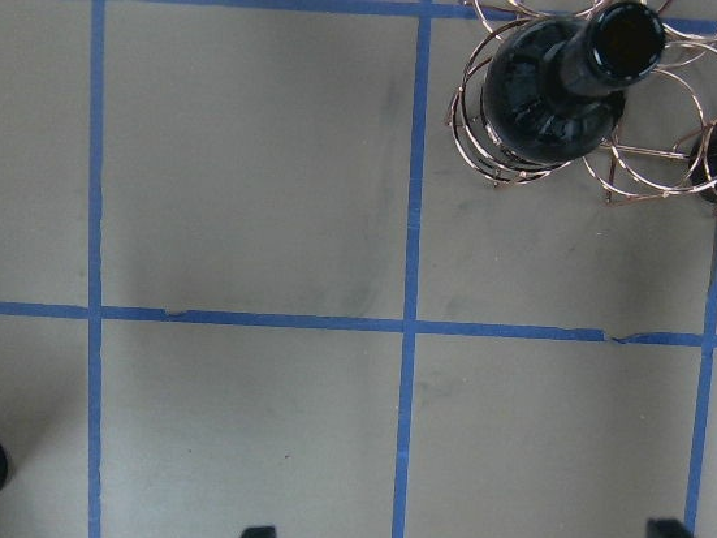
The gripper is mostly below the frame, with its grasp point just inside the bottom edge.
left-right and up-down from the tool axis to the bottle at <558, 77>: 5.0 centimetres right; 15.0 centimetres up
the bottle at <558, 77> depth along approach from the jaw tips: 11.0 centimetres
